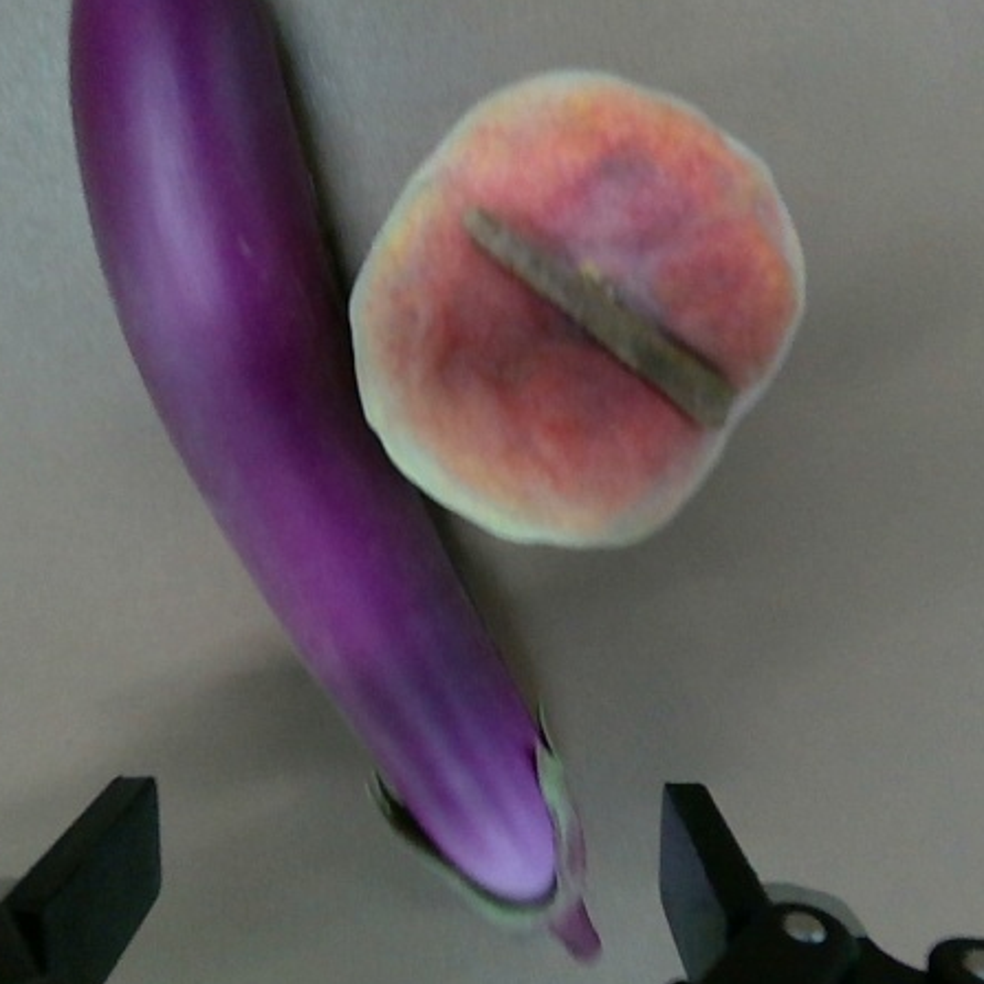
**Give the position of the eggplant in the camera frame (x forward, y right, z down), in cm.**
(16.4, -3.5, -0.5)

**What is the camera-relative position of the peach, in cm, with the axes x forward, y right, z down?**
(13.8, 1.8, -2.3)

